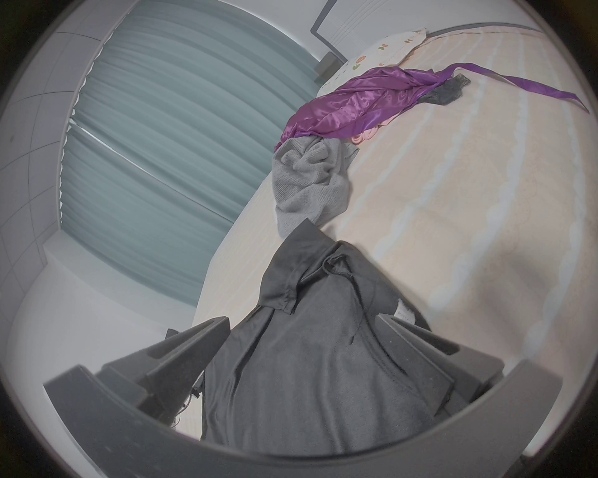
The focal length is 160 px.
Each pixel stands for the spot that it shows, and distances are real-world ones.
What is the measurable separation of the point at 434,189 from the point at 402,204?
3.9 cm

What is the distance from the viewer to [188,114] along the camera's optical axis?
0.959 meters

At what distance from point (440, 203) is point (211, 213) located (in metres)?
1.700

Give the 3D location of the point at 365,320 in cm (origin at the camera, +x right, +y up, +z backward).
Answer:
(6.2, -7.5, -13.3)

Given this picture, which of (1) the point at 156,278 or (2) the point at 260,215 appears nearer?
(2) the point at 260,215

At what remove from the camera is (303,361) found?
157mm

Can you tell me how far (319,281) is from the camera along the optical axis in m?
0.204

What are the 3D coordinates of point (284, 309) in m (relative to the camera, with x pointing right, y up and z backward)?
(-0.020, -0.100, -0.220)

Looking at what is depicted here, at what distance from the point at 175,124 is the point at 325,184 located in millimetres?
1574

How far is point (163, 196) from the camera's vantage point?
1261mm

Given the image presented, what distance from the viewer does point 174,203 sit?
1.328 meters

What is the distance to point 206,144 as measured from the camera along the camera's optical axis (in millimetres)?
1137

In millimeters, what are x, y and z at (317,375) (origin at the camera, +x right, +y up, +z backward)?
(19, -140, -135)

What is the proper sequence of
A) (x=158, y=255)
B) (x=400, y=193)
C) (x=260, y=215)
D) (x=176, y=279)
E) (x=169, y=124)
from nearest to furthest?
1. (x=400, y=193)
2. (x=260, y=215)
3. (x=169, y=124)
4. (x=158, y=255)
5. (x=176, y=279)

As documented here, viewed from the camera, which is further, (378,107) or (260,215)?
(260,215)

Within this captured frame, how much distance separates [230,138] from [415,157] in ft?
4.720

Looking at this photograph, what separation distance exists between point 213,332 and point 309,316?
0.141 meters

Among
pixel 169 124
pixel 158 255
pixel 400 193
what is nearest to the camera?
pixel 400 193

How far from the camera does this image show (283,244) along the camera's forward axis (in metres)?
0.227

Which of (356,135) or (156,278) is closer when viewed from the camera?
(356,135)

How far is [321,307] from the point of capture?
0.182 meters

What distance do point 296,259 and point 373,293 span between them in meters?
0.108

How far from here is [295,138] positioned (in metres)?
0.267
